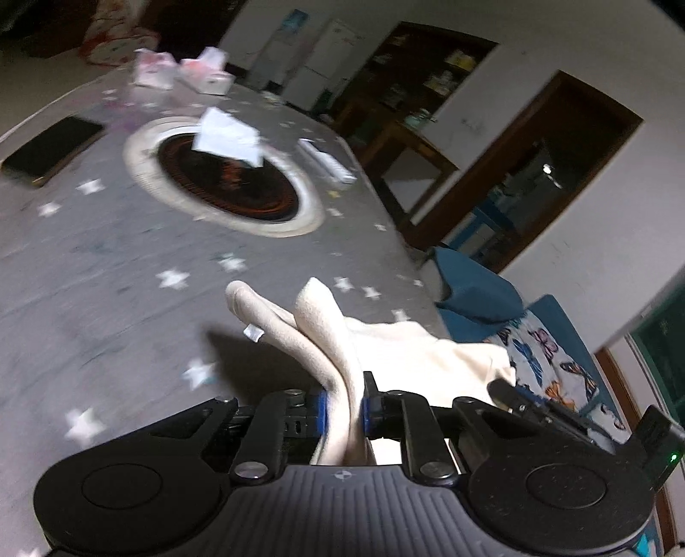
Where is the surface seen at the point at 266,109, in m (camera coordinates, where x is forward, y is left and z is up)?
(0.727, 0.210, 0.515)

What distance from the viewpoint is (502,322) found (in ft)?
5.032

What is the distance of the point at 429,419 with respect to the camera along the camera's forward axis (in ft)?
0.276

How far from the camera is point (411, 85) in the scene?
312.0 centimetres

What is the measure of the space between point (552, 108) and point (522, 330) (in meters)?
1.850

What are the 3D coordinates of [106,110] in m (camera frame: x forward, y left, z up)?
(0.322, 0.371, 0.297)

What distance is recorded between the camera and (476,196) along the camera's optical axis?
239.7cm

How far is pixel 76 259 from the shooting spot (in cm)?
18.5

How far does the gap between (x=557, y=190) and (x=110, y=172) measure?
4218 mm

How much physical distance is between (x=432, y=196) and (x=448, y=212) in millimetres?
202

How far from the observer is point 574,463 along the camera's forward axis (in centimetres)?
5.1

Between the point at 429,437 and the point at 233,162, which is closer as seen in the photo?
the point at 429,437

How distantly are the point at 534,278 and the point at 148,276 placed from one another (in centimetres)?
200.3

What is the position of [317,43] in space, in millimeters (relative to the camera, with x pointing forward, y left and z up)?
(3172, 352, 3405)

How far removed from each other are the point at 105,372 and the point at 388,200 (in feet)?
10.055

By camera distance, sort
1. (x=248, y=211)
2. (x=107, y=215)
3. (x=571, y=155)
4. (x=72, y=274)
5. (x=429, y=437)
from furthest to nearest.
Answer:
(x=571, y=155), (x=248, y=211), (x=107, y=215), (x=72, y=274), (x=429, y=437)

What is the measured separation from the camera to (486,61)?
7.082 feet

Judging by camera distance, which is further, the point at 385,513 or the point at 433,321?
the point at 433,321

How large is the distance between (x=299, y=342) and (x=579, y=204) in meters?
2.089

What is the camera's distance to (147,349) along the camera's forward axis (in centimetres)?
19.0

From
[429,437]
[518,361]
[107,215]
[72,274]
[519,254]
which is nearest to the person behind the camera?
[429,437]

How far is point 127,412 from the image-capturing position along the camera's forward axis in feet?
0.506

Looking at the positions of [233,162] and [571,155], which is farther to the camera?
[571,155]
